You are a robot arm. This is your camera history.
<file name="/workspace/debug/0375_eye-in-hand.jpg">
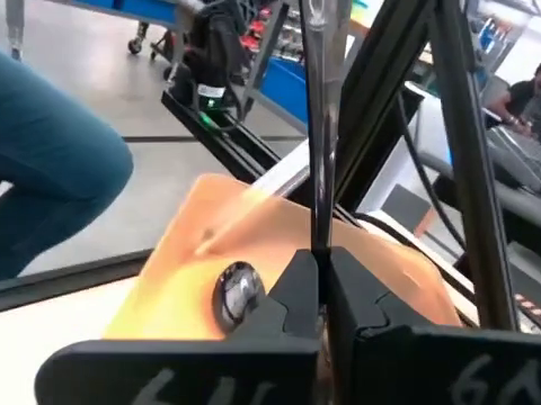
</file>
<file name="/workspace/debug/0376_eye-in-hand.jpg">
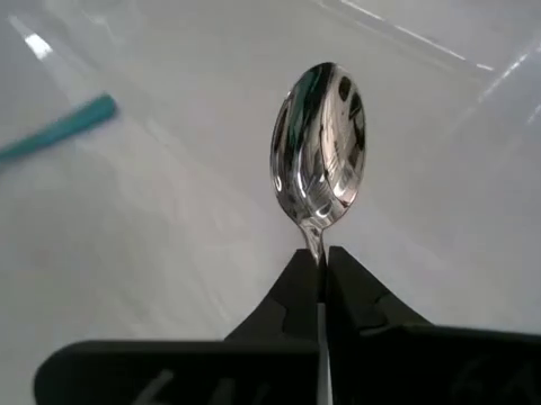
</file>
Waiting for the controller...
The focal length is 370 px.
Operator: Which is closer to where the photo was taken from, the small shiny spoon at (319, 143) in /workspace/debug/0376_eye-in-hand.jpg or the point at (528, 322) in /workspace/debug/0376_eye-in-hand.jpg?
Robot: small shiny spoon at (319, 143) in /workspace/debug/0376_eye-in-hand.jpg
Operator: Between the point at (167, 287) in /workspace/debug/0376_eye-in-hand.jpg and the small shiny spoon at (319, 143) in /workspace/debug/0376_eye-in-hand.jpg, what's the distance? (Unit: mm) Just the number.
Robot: 109
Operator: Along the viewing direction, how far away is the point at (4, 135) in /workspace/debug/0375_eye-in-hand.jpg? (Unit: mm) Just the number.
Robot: 464
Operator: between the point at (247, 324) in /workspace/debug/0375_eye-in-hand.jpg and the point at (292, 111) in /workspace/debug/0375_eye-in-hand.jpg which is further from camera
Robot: point at (292, 111) in /workspace/debug/0375_eye-in-hand.jpg
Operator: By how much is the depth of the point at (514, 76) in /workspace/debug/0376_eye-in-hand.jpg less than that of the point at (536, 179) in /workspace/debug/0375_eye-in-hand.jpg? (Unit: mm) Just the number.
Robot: 401
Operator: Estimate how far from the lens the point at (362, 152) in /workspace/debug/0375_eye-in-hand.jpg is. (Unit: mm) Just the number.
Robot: 311
